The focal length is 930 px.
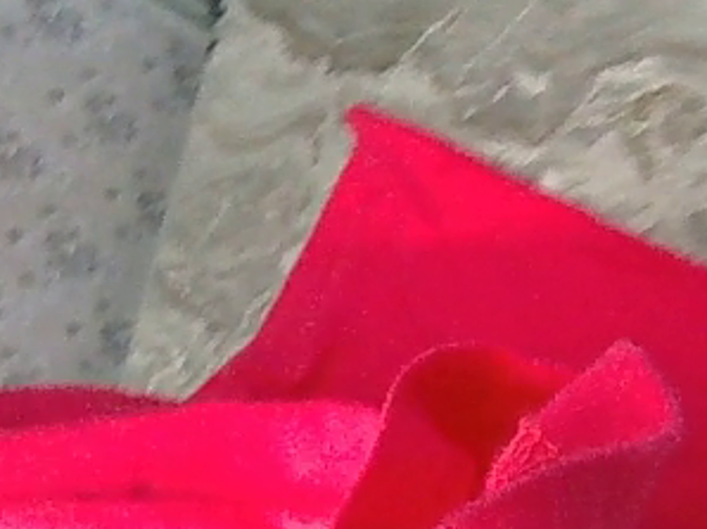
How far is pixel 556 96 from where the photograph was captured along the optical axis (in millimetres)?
495

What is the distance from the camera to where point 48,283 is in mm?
776

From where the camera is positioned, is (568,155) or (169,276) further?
(169,276)

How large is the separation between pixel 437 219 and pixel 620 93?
124 millimetres

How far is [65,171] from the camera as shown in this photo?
784 mm

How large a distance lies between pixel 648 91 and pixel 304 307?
0.25 metres

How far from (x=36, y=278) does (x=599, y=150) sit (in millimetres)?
484

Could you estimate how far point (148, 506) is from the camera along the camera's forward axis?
1.339ft

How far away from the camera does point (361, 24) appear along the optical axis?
0.64 metres

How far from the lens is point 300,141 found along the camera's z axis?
0.65m

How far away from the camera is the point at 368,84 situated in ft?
2.02

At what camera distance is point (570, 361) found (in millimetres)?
433

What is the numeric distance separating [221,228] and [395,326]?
210mm

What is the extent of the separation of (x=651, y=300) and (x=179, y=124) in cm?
53.8

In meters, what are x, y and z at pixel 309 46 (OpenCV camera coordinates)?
(-0.028, -0.154, 0.679)

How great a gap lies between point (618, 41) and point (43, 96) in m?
0.48

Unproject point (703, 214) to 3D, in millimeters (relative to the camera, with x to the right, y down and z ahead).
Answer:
(160, -23, 408)

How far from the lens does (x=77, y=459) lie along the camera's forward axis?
412 mm

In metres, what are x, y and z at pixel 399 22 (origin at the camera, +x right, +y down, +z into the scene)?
(0.032, -0.156, 0.612)
